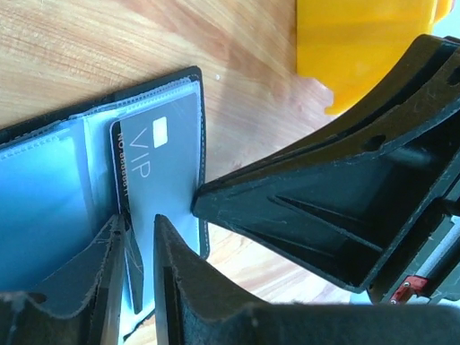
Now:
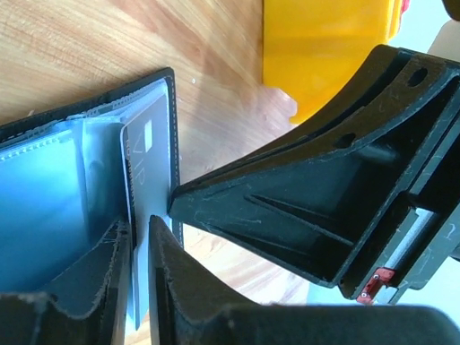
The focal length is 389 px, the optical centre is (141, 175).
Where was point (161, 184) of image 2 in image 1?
[185, 182]
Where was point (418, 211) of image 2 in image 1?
[454, 219]
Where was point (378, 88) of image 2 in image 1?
[412, 81]
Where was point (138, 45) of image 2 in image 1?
[156, 46]
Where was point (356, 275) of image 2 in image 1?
[385, 281]
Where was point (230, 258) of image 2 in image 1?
[260, 254]
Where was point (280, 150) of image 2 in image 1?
[304, 149]
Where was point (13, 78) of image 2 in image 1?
[27, 90]
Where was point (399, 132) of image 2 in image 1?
[434, 134]
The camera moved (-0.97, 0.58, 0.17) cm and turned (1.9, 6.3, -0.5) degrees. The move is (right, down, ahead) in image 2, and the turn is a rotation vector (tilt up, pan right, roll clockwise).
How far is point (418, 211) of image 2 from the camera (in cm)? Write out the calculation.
In image 1: (454, 219)
Lens distortion: too large to triangulate
Estimated depth ≈ 14.3 cm
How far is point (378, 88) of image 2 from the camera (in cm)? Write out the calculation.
In image 1: (412, 81)
Lens distortion: small
Without the rotation = (412, 81) rotated by (-1.9, -6.3, 0.5) degrees = (352, 102)
Disparity in x = 352 − 378 = -26 px
Pixels from centre = 352 − 141 = 211 px
Depth = (focal length × move right − pixels from centre × move ahead) ÷ disparity = (389 × (-0.97) − 211 × 0.17) ÷ (-26) = (-377.33 − 35.87) ÷ (-26) = -413.2 ÷ (-26) = 15.9 cm
